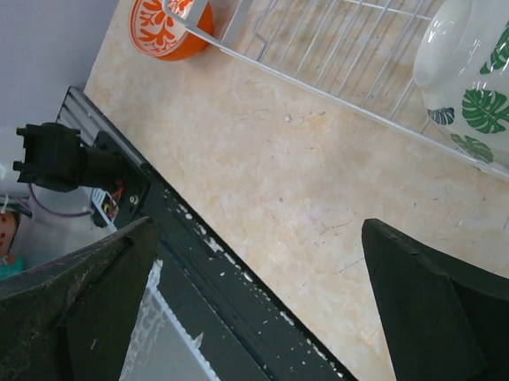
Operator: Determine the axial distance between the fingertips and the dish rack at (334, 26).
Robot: 27.4 centimetres
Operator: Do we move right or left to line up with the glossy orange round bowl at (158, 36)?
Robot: Left
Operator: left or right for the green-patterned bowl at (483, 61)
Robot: Right
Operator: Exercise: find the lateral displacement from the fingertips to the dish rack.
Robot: Right 7.5 centimetres
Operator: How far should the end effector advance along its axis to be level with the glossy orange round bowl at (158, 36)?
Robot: 38.2 centimetres
